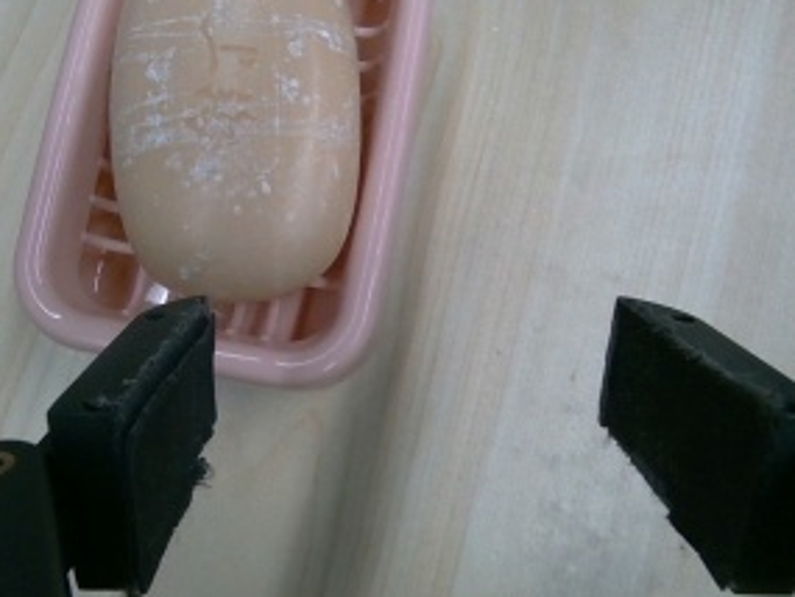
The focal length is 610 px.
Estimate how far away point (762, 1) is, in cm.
18.0
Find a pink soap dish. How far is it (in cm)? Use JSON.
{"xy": [294, 341], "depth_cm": 14.3}
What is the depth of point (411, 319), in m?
0.168
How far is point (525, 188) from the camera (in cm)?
17.3
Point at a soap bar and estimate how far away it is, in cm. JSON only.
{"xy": [235, 87], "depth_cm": 13.0}
